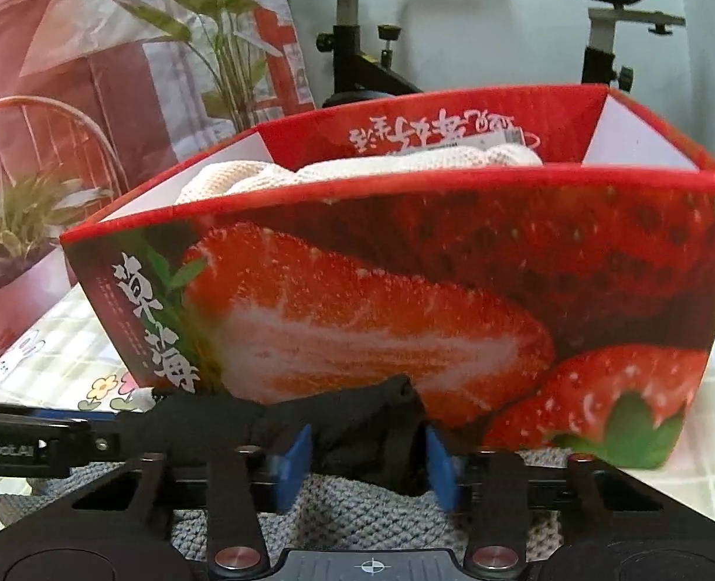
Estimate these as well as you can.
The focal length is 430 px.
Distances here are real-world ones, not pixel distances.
Please estimate how far pixel [370, 289] lies from pixel [207, 89]. A rough figure will do. Spell it out.
=> Seven hundred fifty-nine millimetres.
which one is more distant pixel [630, 106] or pixel [510, 319]
=> Pixel [630, 106].
Depth reading at pixel [169, 493]? A rough figure will do. Spell it out.
=> Seventy-five millimetres.
In this picture, how far from the camera is pixel [71, 384]? A rough figure will do. Spell it out.
=> Three hundred seventeen millimetres.
Estimate the true distance between pixel [249, 223] and pixel [169, 493]. A rough figure will do. Spell it out.
=> One hundred millimetres.
Work out how far pixel [207, 89] is from the camera's viewpoint. A rough figure will do. Spell it out.
=> Seven hundred thirty-five millimetres.
